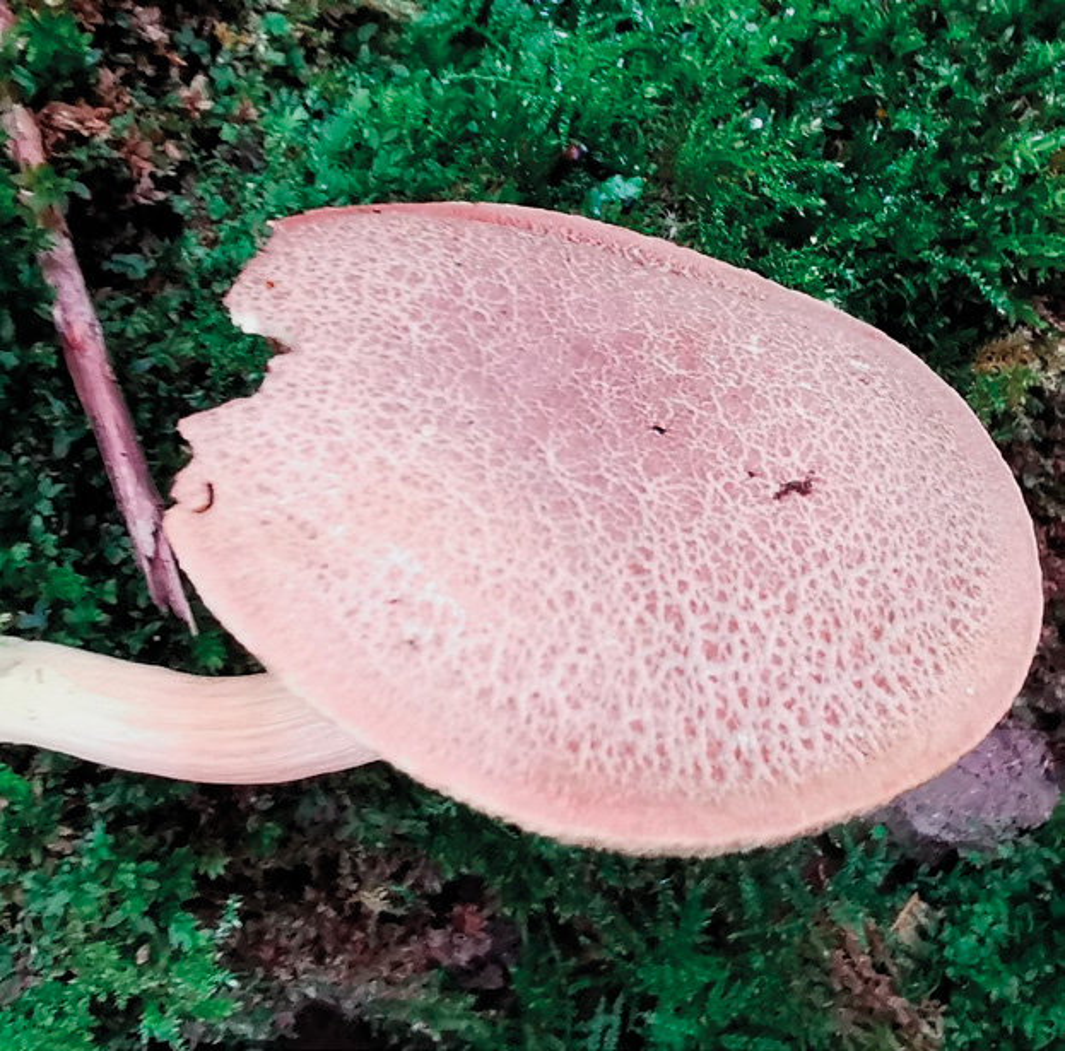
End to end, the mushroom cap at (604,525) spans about 70 millimetres.
